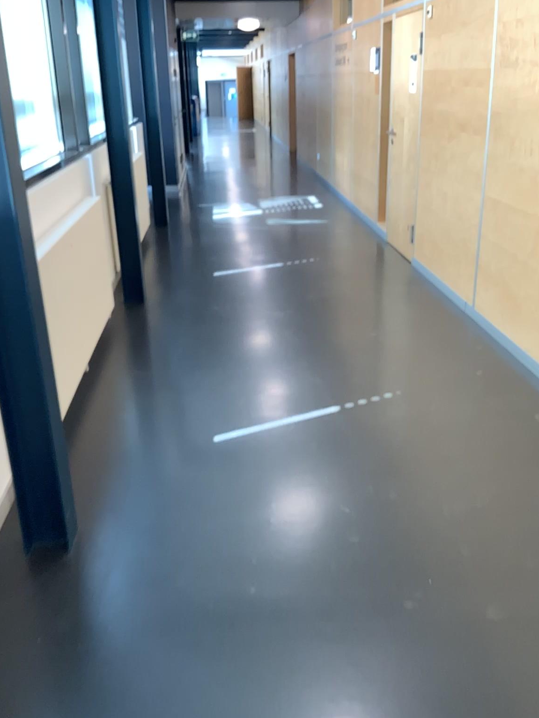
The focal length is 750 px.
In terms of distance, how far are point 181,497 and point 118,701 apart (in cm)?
107

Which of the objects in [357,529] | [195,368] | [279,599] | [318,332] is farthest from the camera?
[318,332]

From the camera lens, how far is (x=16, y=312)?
7.68 ft

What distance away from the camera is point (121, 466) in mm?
3246

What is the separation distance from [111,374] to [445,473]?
2.04 meters

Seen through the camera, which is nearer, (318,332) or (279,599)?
(279,599)

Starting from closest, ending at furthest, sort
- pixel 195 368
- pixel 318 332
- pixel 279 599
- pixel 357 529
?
1. pixel 279 599
2. pixel 357 529
3. pixel 195 368
4. pixel 318 332

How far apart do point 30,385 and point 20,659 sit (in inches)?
32.6

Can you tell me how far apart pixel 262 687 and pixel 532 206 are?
2.95m

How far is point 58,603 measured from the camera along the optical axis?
2386 millimetres

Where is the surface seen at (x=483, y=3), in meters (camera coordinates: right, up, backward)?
(1.29, 2.14, -4.58)

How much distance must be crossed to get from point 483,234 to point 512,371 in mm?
979

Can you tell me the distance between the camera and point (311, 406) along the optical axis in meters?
3.83

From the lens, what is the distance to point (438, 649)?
2.14m

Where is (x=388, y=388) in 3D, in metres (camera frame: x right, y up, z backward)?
(0.64, -0.16, -4.04)

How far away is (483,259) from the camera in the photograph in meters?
4.77

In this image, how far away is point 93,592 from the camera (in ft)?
7.98

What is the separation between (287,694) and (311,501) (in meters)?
1.02

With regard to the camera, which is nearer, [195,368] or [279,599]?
[279,599]

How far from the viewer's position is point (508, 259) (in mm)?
4381

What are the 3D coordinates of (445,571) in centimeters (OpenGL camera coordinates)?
(59, -71, -249)

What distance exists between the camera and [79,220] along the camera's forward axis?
4358mm
